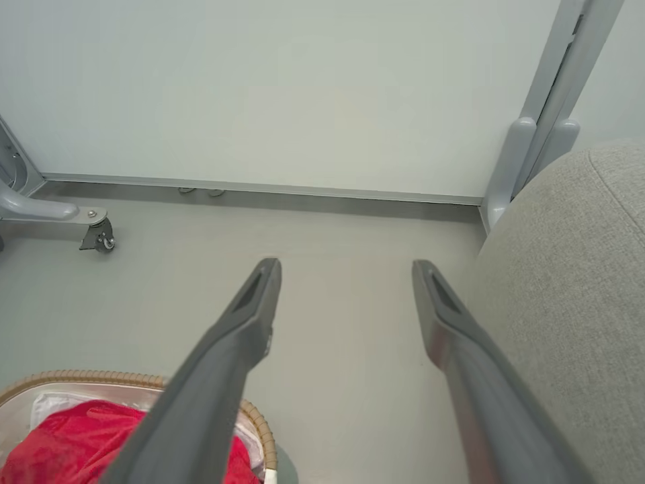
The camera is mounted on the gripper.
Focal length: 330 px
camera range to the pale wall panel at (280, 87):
523 mm
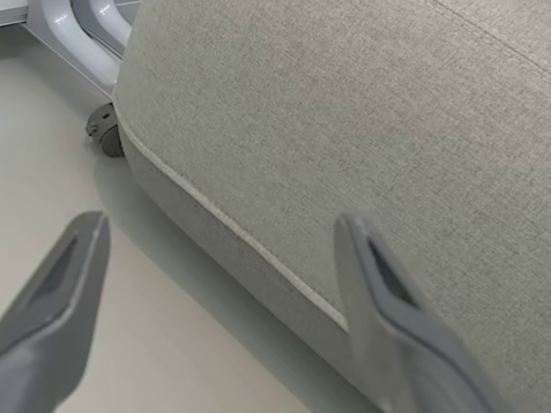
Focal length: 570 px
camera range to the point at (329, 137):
373 mm
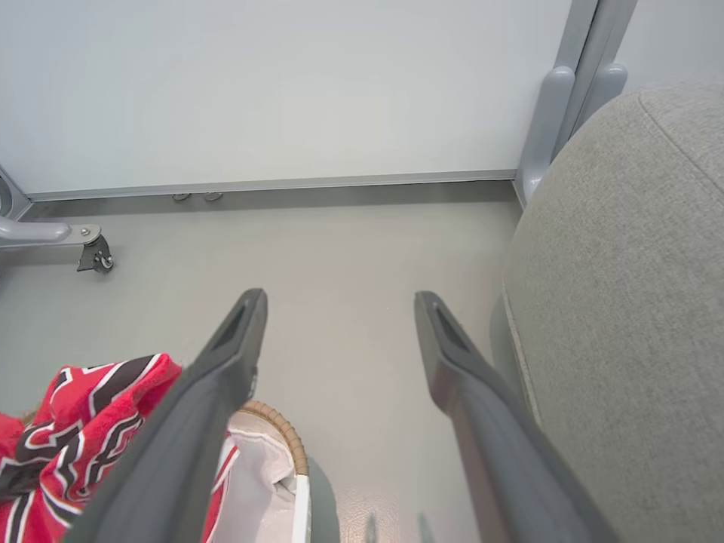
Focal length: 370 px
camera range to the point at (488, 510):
65 mm
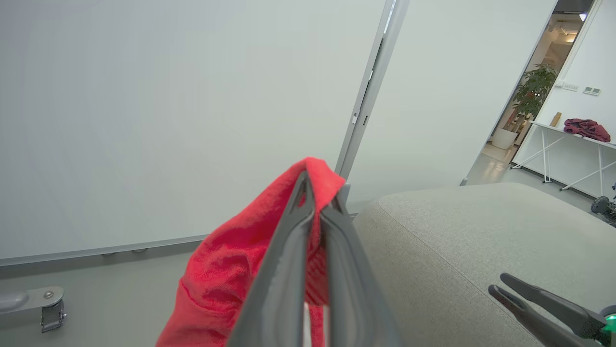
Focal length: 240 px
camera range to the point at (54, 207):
474 mm
